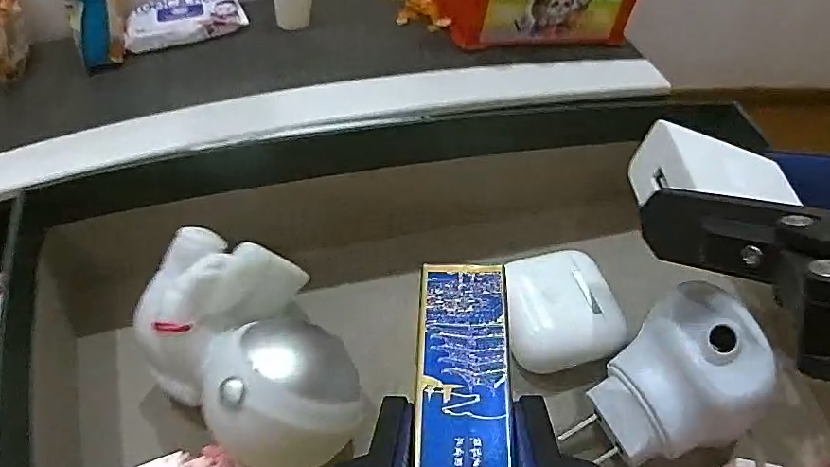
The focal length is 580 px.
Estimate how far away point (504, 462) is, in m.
0.098
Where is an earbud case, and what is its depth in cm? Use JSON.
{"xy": [559, 309], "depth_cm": 18.9}
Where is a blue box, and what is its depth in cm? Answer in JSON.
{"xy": [465, 399], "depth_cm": 10.7}
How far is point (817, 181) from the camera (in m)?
0.161
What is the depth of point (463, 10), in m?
0.842
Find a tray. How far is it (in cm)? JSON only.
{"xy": [14, 399], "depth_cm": 11.5}
